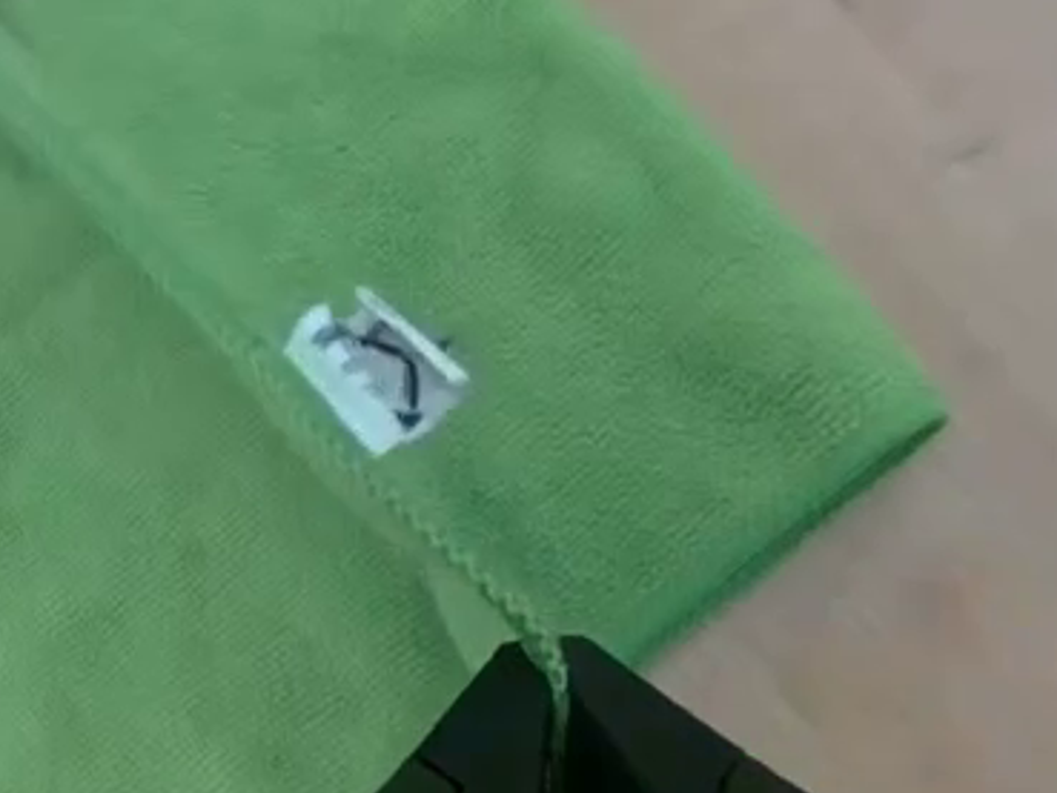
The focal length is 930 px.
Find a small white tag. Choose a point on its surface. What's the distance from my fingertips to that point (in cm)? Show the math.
Where the fingertips would meet: pixel (541, 680), depth ≈ 10.9 cm
Small white tag: pixel (376, 370), depth ≈ 19.0 cm
Forward = object depth - fingertip depth = 19.0 - 10.9 = 8.1 cm
Right of the fingertips ≈ -2.6 cm
Down from the fingertips ≈ -4.9 cm
Straight-line distance = √(forward² + right² + down²) = √(8.1² + (-2.6)² + (-4.9)²) = 9.8 cm
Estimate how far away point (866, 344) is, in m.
0.166
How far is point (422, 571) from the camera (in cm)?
18.0
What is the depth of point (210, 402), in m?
0.200
